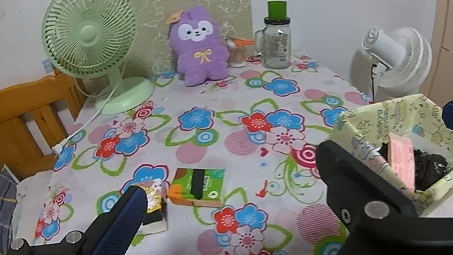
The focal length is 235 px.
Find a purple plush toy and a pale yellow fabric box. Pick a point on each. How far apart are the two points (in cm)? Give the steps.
Purple plush toy: at (201, 53), depth ≈ 57.0 cm
Pale yellow fabric box: at (366, 121), depth ≈ 30.0 cm
Difference across the image ≈ 33.0 cm
Depth difference = 57.0 - 30.0 = 27.0 cm
Distance = √(difference across the image² + depth difference²) = √(33.0² + 27.0²) = 42.6 cm
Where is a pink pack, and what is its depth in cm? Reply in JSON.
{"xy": [402, 160], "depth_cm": 25.1}
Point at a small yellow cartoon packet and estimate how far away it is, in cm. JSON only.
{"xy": [155, 197], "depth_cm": 28.7}
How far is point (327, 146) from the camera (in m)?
0.092
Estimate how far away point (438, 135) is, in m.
0.284
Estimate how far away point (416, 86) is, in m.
0.669
